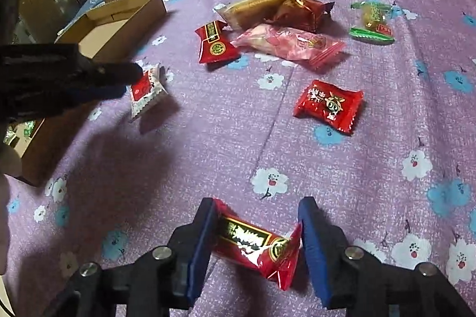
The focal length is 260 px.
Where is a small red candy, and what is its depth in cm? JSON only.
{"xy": [328, 104], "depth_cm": 14.8}
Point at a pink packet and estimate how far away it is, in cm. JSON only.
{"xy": [289, 44], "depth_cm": 18.5}
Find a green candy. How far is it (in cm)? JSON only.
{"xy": [372, 22], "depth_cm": 18.5}
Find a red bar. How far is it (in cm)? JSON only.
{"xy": [215, 42], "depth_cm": 21.6}
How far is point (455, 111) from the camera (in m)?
0.135
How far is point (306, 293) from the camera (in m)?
0.102
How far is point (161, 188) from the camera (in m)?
0.156
